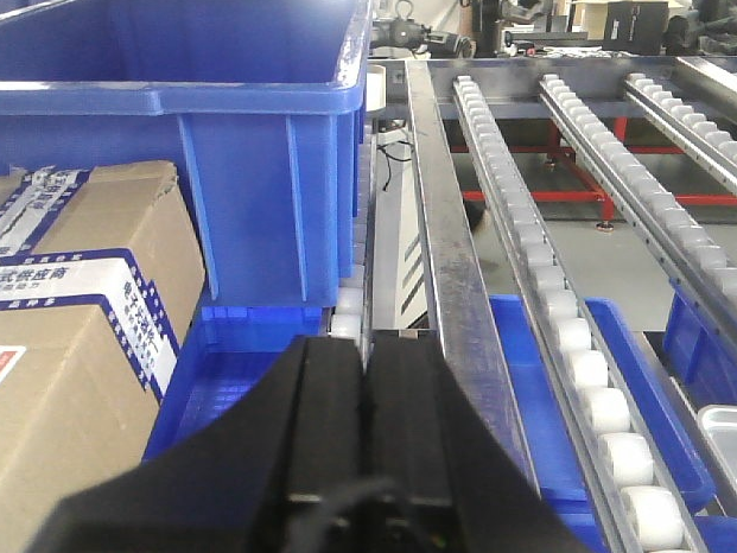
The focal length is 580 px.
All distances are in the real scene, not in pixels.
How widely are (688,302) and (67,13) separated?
0.676 meters

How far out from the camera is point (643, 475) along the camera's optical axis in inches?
13.09

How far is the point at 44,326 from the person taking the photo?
25.1 centimetres

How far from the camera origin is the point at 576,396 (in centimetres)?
38.5

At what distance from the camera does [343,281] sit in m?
0.465

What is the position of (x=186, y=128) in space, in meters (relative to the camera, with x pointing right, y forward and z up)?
(-0.108, 0.344, 0.088)

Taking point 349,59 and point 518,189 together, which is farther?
point 518,189

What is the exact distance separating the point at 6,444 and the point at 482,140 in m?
0.674

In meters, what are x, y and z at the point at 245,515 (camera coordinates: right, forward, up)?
(-0.013, 0.061, -0.024)

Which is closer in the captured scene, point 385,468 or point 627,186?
point 385,468

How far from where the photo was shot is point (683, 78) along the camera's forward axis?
3.226ft

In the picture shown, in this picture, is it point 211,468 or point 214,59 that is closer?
point 211,468

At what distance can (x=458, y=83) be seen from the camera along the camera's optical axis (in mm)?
1014

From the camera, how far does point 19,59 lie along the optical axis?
0.511 meters

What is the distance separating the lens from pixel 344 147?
382 millimetres

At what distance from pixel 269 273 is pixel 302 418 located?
1.089ft

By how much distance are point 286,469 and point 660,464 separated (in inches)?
12.67

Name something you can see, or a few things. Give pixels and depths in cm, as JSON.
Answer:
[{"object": "bin", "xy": [226, 148], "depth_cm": 35.3}]
